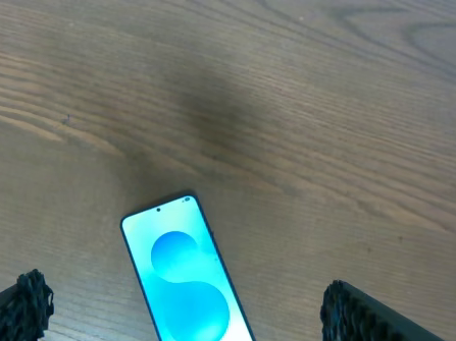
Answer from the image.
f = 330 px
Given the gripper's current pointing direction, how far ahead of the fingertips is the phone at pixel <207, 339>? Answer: 120 mm
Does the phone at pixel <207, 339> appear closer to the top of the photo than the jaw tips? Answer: No
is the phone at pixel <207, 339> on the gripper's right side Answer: Yes
